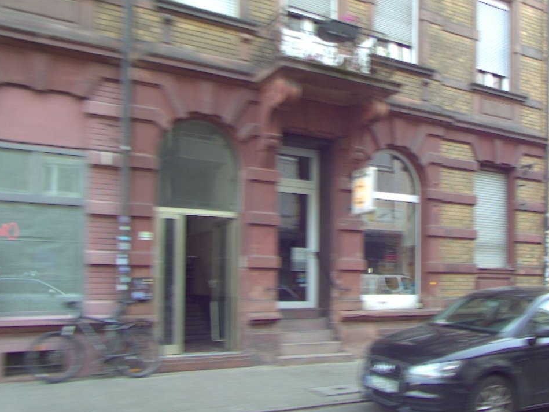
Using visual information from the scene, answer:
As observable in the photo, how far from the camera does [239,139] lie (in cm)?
945

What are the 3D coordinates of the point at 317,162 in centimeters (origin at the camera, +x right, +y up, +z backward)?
(81, 77, -1077)

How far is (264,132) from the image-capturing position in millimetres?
9370

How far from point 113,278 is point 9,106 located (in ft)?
8.55

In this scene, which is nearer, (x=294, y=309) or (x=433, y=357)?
(x=433, y=357)

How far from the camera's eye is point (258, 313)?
359 inches

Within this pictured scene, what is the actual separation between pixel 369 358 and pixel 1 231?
17.0 ft

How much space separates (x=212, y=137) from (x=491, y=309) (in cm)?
644

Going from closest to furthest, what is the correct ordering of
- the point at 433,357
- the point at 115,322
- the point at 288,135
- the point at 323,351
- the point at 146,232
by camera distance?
the point at 433,357 → the point at 115,322 → the point at 146,232 → the point at 323,351 → the point at 288,135

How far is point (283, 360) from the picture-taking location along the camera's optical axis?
900 cm

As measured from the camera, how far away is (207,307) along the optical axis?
11.8m

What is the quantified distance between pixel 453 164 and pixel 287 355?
5.37m

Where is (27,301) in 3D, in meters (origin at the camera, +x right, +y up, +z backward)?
(-3.37, -1.27, -7.98)

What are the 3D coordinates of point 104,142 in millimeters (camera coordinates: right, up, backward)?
(-2437, 861, -8575)

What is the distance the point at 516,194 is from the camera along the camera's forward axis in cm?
1246

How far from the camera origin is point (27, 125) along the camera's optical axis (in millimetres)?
8174

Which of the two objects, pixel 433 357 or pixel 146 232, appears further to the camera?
pixel 146 232

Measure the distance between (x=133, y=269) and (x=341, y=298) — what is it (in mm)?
3680

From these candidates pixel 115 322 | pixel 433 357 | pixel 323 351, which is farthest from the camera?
pixel 323 351

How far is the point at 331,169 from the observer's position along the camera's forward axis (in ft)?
33.9

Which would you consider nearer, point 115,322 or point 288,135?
point 115,322

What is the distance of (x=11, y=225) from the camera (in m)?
7.94

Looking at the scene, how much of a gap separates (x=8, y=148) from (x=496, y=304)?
682 cm
